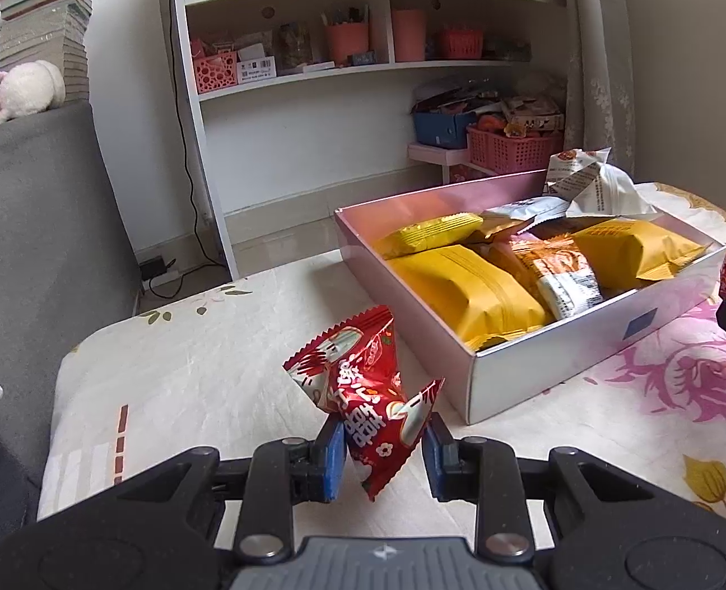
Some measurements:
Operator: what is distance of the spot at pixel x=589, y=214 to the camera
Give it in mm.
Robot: About 273 millimeters.
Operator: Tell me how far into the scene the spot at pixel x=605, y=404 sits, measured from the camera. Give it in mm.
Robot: About 189 millimeters.
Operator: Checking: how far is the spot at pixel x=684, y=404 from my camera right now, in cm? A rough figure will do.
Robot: About 18 centimeters.
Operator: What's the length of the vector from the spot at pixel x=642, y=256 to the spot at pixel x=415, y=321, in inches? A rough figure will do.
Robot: About 5 inches.
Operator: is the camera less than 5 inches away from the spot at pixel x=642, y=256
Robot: No.
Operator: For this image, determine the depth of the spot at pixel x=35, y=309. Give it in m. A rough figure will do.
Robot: About 0.37 meters.
